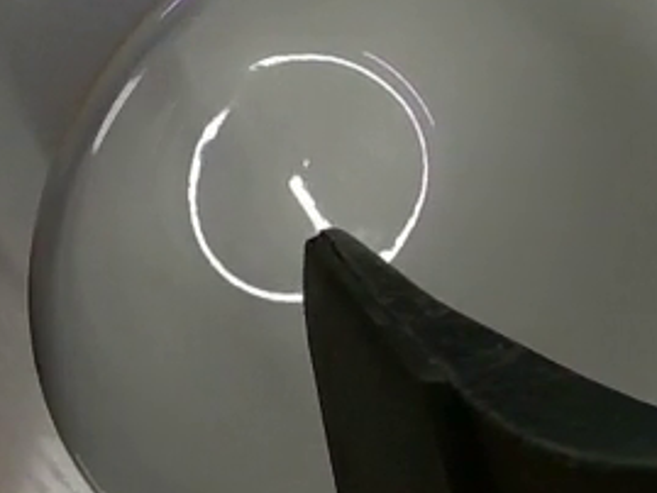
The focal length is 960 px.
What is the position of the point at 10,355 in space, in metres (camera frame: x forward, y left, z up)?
(0.193, 0.066, -0.023)

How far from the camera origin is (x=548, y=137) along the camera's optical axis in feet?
0.593

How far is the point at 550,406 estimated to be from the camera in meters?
0.086

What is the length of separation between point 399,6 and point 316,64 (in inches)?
0.95

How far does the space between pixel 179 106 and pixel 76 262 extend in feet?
0.156

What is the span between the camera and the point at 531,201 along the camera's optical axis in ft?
0.624

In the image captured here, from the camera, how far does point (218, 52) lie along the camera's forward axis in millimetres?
177

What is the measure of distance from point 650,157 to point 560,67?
21 millimetres

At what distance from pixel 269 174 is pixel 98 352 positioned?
5.5cm

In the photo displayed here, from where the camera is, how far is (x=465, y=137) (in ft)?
0.636

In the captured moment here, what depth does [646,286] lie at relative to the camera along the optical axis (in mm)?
177

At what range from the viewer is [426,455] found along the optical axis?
3.66 inches

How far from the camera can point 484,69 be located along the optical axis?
0.583 feet

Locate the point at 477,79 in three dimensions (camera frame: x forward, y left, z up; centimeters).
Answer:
(18.1, -2.7, 3.1)

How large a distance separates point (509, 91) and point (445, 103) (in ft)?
0.047

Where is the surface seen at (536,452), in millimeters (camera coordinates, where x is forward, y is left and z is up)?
(69, -13, -14)

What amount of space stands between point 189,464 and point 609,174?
0.088 m

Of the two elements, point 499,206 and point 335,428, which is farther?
point 499,206

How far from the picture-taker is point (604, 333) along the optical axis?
7.18 inches
